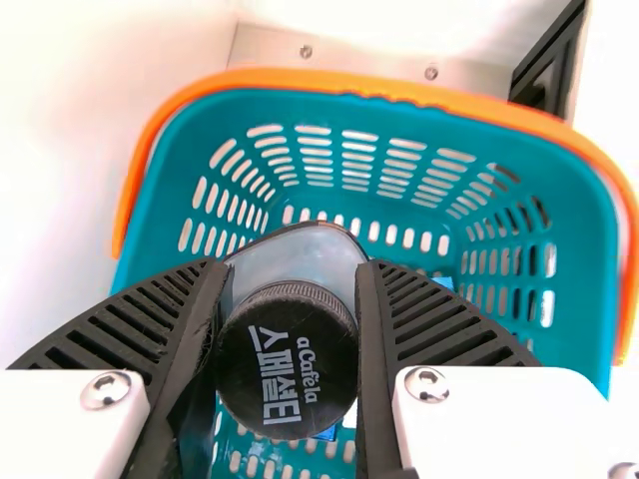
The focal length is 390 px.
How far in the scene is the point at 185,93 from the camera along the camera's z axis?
0.226 meters

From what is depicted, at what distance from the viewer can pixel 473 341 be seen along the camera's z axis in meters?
0.084

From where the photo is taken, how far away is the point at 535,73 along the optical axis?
0.336m

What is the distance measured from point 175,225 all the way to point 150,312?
0.160m

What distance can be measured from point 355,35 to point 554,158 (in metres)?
0.271

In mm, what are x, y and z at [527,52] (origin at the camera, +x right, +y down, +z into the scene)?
(202, -176, 374)

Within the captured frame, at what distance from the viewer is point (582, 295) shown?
0.680 ft

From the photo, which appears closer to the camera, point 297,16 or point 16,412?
point 16,412

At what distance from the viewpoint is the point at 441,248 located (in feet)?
1.307

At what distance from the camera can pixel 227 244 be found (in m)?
0.320

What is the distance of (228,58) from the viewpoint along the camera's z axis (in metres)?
0.436

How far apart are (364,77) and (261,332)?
18.2 centimetres

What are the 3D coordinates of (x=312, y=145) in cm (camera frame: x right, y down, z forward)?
(-0.6, -6.8, 30.1)

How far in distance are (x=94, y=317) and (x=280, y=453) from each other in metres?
0.362

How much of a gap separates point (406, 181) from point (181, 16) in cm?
24.7

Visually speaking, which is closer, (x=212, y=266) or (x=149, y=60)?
(x=212, y=266)

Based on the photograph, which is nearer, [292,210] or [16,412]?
[16,412]

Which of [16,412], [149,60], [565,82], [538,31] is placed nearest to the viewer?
[16,412]

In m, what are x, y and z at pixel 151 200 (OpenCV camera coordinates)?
(-0.093, -0.018, 0.215)

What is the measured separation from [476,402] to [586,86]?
287 millimetres

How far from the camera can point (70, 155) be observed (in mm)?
262

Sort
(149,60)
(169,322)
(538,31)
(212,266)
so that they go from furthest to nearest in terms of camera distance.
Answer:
(538,31), (149,60), (212,266), (169,322)

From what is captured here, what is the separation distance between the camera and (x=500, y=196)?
0.290m
